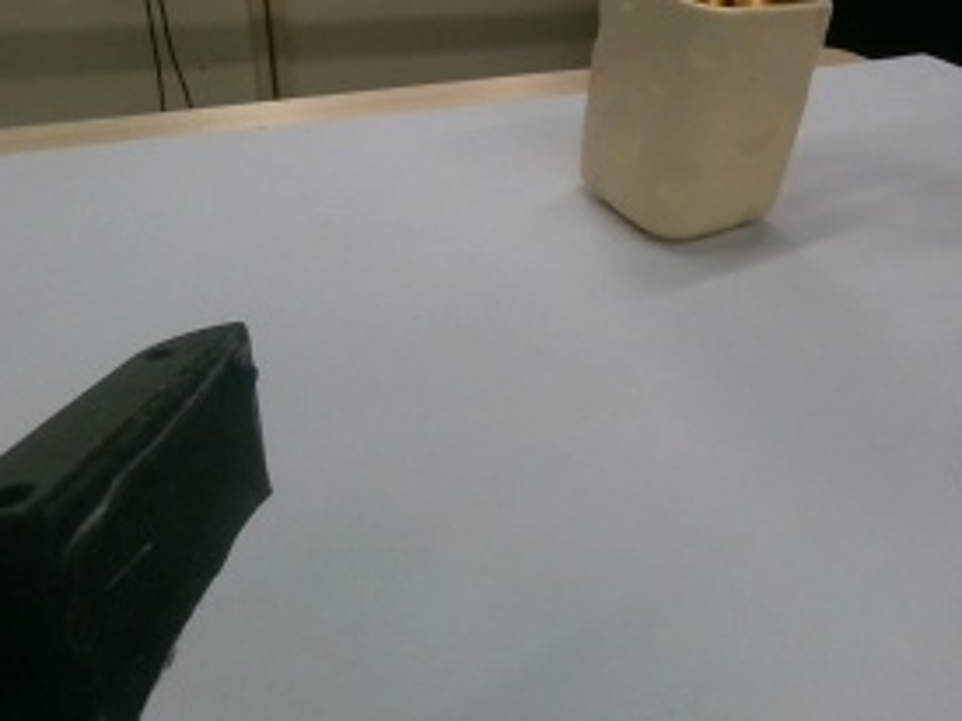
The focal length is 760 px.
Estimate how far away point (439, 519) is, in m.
0.215
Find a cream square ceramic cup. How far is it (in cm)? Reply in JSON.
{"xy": [701, 68], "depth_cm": 30.5}
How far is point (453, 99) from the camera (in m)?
0.546
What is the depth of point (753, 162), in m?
0.344
